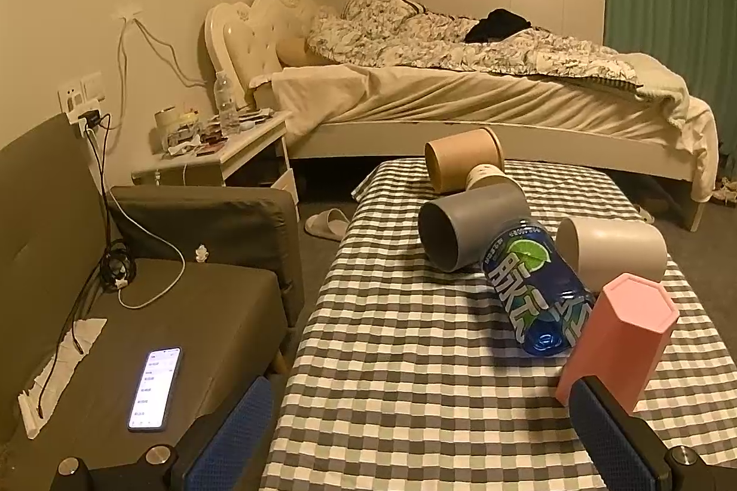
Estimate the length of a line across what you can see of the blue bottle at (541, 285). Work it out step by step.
True span ≈ 5.9 cm
Edge pixels: (505, 311), (569, 267)
Apparent span = √((569 - 505)² + (311 - 267)²) = 78 px
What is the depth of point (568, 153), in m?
1.264
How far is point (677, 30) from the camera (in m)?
1.912
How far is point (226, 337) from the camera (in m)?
0.571
